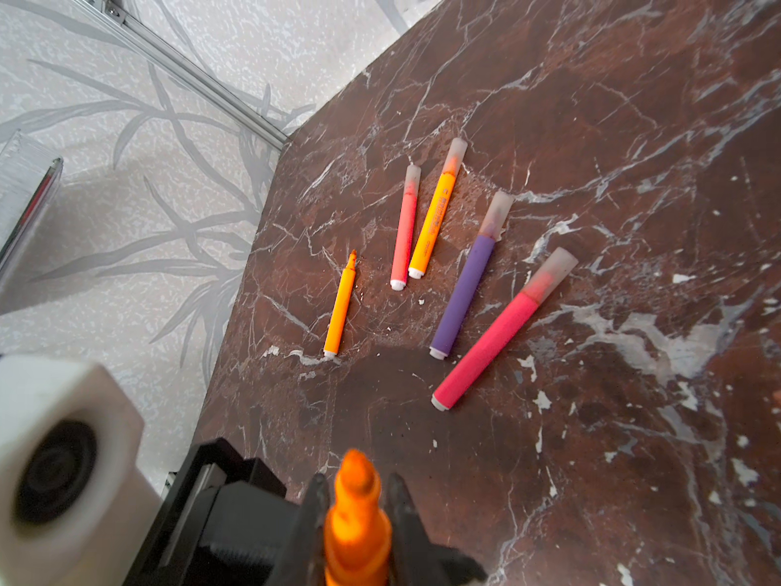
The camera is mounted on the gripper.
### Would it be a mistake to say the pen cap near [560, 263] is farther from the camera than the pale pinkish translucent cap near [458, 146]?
yes

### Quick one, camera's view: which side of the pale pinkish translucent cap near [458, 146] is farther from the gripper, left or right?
right

